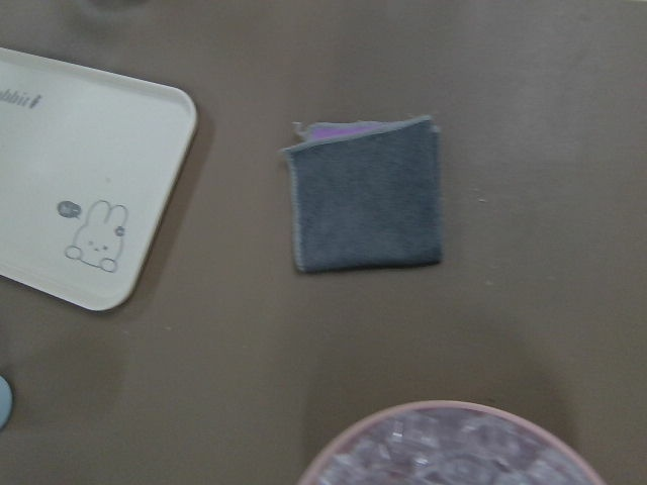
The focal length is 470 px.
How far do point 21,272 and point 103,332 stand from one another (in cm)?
11.0

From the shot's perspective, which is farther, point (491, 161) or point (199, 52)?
point (199, 52)

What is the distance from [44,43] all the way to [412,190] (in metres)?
0.431

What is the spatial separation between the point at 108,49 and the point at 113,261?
0.226 meters

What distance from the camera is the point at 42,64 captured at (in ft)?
1.638

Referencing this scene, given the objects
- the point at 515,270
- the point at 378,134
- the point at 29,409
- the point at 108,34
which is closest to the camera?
the point at 515,270

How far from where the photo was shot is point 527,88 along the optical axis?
1.291ft

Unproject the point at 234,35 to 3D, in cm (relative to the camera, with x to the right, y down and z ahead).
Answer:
(-8.9, -20.2, 46.0)

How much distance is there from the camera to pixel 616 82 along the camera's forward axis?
1.247ft

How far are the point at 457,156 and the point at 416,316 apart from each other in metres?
0.140

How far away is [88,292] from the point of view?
0.440 m

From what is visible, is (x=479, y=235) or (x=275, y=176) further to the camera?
(x=275, y=176)

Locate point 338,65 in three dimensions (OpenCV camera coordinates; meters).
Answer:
(0.012, -0.163, 0.432)

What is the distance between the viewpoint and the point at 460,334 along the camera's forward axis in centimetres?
37.0

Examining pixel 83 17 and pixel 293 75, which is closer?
pixel 293 75

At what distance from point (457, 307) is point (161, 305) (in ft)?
0.853

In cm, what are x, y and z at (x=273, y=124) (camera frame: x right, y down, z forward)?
(-4.8, -10.8, 43.5)

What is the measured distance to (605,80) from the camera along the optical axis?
0.382 meters

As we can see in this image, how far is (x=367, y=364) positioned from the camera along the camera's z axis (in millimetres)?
381

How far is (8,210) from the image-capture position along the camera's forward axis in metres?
0.475

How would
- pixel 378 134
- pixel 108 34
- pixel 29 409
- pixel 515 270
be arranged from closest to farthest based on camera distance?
1. pixel 515 270
2. pixel 378 134
3. pixel 29 409
4. pixel 108 34

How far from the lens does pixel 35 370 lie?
1.439ft

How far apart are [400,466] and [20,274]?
393mm
